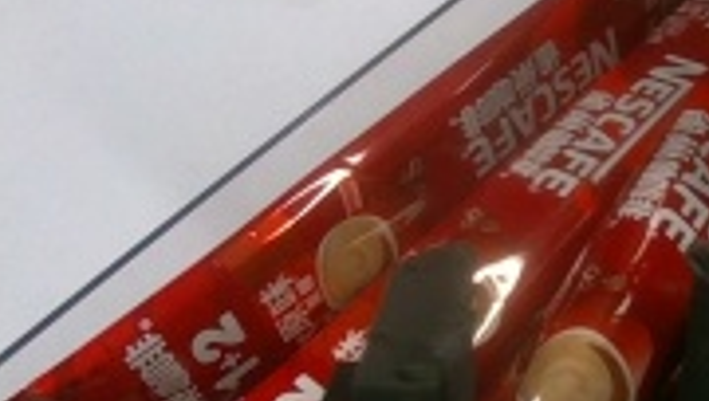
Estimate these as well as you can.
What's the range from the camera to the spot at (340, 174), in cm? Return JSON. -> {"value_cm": 12.4}
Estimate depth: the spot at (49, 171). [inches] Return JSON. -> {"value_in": 9.0}
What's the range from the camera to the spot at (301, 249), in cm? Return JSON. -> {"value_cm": 12.0}
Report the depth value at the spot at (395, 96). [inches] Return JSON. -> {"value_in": 9.6}
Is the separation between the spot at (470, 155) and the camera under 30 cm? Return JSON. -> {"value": true}
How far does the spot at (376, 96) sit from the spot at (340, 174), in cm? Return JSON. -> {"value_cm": 12.3}
